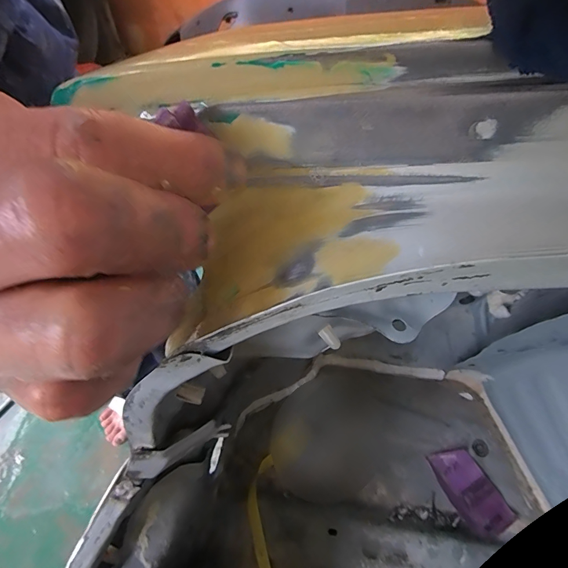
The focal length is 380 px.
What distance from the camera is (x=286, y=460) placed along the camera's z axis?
54.5 centimetres

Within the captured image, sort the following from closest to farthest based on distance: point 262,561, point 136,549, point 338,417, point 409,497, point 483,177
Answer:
point 483,177, point 136,549, point 262,561, point 409,497, point 338,417

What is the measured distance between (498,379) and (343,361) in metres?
0.222

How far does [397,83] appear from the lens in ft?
0.338

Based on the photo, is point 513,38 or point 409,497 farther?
point 409,497

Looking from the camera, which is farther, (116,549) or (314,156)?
(116,549)

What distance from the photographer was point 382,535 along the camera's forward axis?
48.6cm

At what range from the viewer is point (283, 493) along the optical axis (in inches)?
20.44

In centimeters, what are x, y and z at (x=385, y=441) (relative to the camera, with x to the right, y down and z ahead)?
(15.0, 23.2, 55.6)

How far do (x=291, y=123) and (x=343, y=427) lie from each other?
539mm

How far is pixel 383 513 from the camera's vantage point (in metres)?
0.509

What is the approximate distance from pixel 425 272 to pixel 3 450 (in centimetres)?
122.7

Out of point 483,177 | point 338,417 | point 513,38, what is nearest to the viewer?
point 513,38

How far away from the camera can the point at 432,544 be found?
19.00 inches

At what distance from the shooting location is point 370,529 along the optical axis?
48.9cm

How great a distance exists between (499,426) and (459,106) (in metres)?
0.597

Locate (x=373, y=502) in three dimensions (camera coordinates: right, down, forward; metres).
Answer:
(0.122, 0.299, 0.516)

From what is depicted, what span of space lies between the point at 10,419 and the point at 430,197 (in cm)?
124.1

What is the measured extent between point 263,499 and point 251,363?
0.298 m

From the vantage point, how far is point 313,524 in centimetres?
48.7

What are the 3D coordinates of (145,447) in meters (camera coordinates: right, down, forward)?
(-0.075, 0.089, 0.205)

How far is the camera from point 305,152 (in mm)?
117
